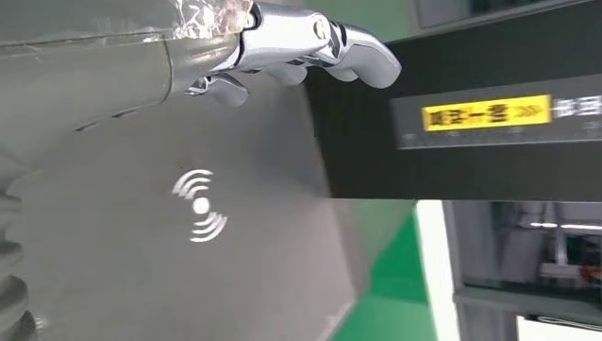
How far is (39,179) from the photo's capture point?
8.07 inches

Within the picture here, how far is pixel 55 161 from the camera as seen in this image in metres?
0.212

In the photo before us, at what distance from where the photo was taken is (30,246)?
0.200 metres

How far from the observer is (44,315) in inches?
8.05

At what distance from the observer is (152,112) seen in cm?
26.2
